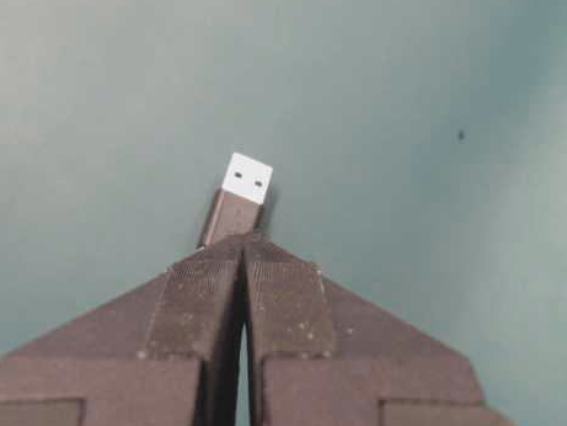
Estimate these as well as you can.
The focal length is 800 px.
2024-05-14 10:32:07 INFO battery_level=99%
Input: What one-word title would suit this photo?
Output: Gripping
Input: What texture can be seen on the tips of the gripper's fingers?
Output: The fingertips have fine parallel ridges across them.
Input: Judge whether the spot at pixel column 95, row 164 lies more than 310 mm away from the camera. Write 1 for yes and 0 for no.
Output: 0
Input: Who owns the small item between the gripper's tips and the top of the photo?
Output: Can't tell from the photo.
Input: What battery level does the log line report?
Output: 99%
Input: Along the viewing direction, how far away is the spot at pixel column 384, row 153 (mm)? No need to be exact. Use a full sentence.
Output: Along the camera's viewing axis, the spot at pixel column 384, row 153 is 209 mm out.
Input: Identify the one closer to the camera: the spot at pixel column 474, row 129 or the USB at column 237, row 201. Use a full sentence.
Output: In the comparison between the spot at pixel column 474, row 129 and the USB at column 237, row 201, the closer to the camera is the USB at column 237, row 201.
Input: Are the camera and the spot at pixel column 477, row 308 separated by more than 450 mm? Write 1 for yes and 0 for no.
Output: 0
